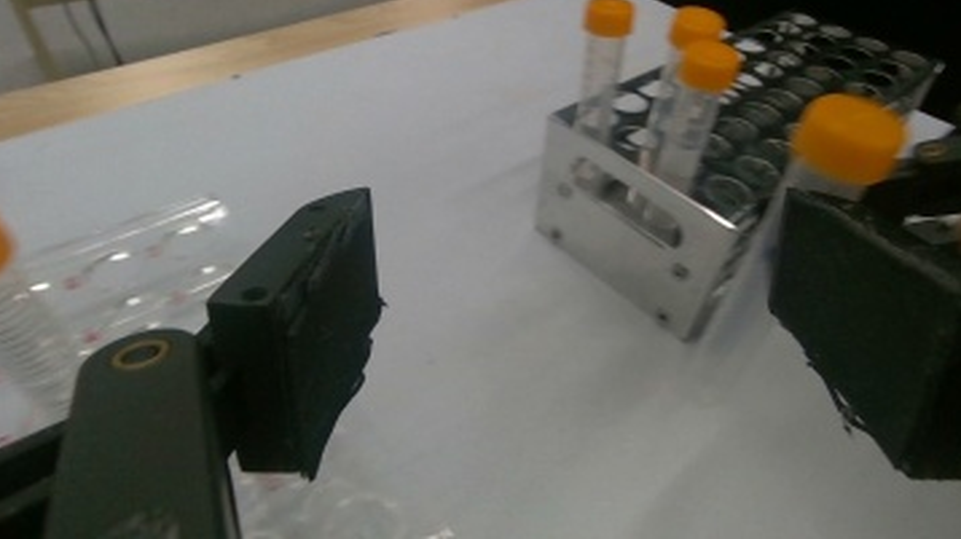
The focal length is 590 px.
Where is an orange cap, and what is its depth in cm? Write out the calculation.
Position in the image: (849, 138)
Edges: (803, 114), (894, 160)
Size in the image = √((894 - 803)² + (160 - 114)²) = 102 px
Physical size ≈ 2.1 cm
Distance from the camera = focal length × physical size / size in the image = 590 × 2.1 / 102 = 12.1 cm
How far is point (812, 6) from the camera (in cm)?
102.4
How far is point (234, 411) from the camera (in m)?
0.067
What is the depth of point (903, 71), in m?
0.341
